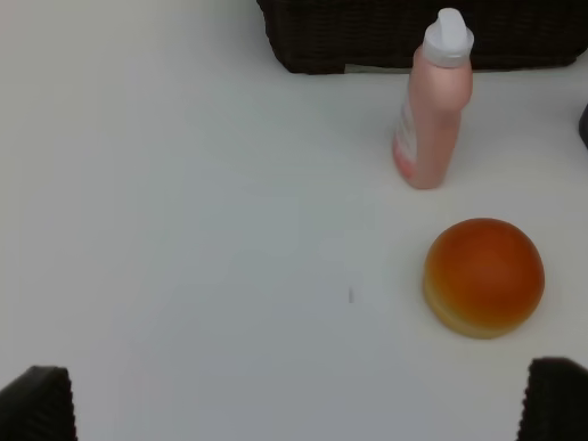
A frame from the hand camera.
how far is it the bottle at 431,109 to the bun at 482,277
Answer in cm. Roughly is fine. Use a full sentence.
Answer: The distance of the bottle at 431,109 from the bun at 482,277 is about 11 centimeters.
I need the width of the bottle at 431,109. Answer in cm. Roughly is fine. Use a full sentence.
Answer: The estimated width of the bottle at 431,109 is 4 centimeters.
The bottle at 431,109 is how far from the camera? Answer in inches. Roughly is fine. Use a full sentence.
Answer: The bottle at 431,109 sits 17 inches from the camera.
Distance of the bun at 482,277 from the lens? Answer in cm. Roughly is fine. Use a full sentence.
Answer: From the viewpoint of this photo, the bun at 482,277 is 39 centimeters away.
